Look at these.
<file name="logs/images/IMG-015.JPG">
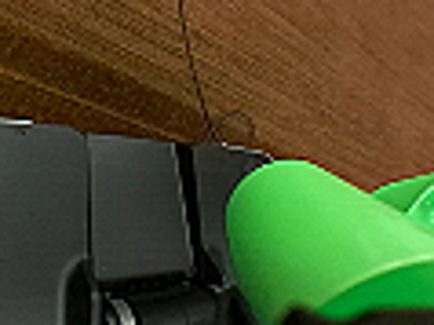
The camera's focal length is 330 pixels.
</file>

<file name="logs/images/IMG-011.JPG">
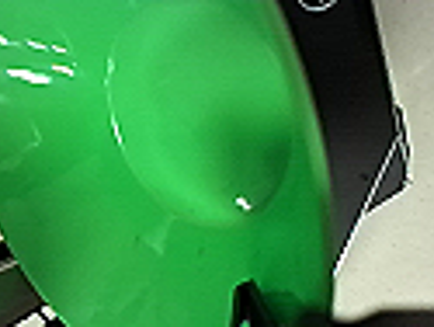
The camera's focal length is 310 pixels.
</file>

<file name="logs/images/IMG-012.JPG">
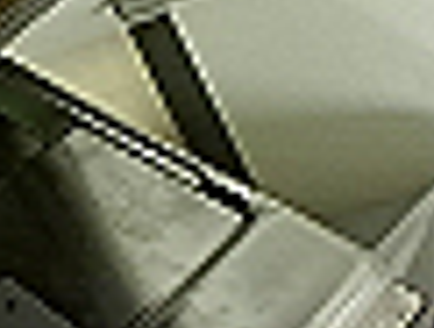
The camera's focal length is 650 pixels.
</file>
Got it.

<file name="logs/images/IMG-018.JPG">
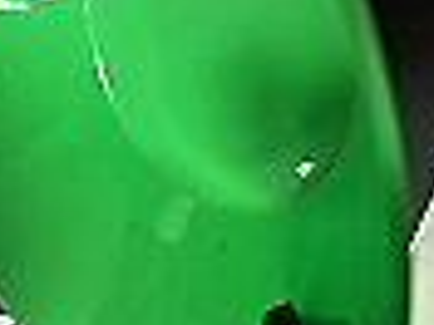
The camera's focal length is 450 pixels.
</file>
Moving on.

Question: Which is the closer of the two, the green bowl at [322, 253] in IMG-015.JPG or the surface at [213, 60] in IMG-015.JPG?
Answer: The green bowl at [322, 253] in IMG-015.JPG

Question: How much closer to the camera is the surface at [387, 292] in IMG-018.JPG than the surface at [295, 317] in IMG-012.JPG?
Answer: 13.4in

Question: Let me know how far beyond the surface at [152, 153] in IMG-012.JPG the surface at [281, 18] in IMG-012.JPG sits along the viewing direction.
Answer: 18.8in

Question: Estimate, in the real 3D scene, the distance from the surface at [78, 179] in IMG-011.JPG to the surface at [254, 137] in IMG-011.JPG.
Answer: 4.4in

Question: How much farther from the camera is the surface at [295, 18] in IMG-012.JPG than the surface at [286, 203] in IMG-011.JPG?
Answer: 35.7in

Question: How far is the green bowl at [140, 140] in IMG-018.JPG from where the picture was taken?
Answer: 7.9in

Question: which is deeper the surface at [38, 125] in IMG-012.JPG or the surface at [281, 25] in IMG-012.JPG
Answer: The surface at [281, 25] in IMG-012.JPG

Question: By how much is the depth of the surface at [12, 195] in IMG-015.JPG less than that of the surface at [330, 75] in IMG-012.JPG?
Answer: 25.5in

